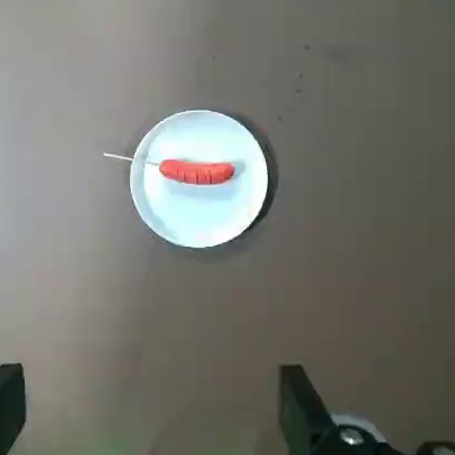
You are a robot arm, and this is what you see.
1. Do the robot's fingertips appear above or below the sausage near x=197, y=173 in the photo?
below
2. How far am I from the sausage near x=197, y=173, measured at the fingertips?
430 millimeters
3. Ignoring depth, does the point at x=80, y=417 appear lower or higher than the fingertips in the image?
lower
